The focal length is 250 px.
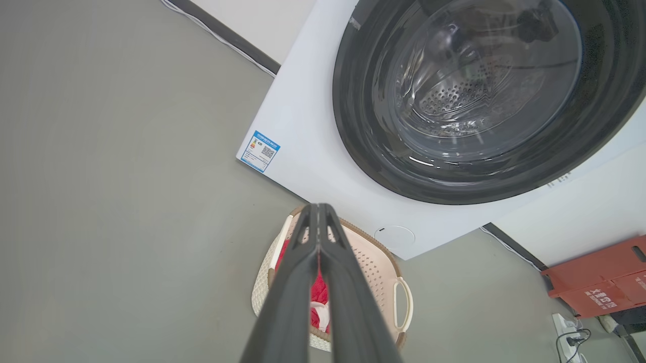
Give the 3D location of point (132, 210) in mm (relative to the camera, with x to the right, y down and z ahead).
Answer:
(-371, 35, 476)

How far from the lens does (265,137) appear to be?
60.5cm

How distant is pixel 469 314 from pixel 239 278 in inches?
33.52

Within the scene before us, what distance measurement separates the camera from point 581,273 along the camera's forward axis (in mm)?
1384

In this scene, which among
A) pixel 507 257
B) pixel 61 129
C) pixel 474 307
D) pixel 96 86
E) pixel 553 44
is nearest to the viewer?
pixel 553 44

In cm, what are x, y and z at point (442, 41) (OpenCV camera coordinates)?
(20.7, -26.2, 42.4)

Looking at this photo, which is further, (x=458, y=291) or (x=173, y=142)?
(x=458, y=291)

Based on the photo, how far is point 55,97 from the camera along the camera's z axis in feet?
1.658

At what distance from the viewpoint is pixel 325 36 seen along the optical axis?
428 mm

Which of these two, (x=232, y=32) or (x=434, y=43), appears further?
(x=232, y=32)

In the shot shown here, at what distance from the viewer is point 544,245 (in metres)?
1.391

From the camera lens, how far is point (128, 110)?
0.590 meters

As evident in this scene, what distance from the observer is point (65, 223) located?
15.85 inches

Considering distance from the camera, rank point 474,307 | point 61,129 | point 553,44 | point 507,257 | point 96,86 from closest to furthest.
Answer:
point 553,44 → point 61,129 → point 96,86 → point 474,307 → point 507,257

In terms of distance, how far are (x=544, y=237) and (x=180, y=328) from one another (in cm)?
174.0

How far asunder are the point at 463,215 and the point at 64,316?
0.797 meters

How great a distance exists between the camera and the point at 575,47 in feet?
1.193

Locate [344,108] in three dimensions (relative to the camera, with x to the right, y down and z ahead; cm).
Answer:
(4.1, -16.3, 48.3)

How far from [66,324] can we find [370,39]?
0.627m

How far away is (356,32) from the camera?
38.8cm

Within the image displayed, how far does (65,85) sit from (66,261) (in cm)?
42.1

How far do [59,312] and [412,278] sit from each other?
2.771 ft

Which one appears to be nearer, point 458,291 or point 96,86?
point 96,86
